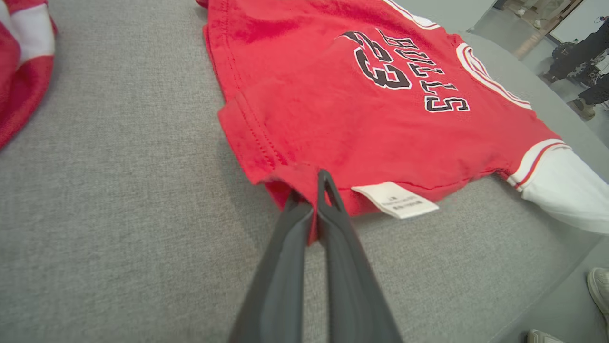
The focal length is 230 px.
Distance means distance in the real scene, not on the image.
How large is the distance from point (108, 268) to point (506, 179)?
0.330m

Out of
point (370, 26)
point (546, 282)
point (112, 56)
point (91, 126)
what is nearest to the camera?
point (91, 126)

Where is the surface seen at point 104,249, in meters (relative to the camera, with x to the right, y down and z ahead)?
(-0.096, 0.041, 0.107)

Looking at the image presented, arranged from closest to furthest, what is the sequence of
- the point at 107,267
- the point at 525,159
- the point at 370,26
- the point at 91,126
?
the point at 107,267, the point at 91,126, the point at 525,159, the point at 370,26

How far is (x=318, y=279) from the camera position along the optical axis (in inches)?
5.21

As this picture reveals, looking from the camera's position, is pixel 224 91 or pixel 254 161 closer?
pixel 254 161

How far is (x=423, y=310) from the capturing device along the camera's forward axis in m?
0.149

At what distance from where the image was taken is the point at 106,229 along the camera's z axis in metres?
0.111

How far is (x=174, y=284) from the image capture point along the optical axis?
0.110 m

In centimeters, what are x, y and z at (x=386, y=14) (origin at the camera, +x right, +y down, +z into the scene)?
(11.5, -21.0, 31.7)

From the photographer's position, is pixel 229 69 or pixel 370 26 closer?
pixel 229 69

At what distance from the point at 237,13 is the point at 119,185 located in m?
0.180

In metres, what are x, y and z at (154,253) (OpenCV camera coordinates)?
(-0.074, 0.044, 0.113)

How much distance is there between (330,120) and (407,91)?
123 millimetres

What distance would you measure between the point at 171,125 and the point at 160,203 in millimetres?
53

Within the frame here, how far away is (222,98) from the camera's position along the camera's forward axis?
17.2 centimetres

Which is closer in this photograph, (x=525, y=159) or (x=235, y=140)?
(x=235, y=140)

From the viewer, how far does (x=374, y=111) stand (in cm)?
21.7

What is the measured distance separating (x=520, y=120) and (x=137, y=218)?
424 mm

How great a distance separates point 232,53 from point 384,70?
0.164 meters

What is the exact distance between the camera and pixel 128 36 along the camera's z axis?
179 millimetres

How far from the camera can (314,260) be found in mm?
134

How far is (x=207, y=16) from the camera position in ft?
0.734
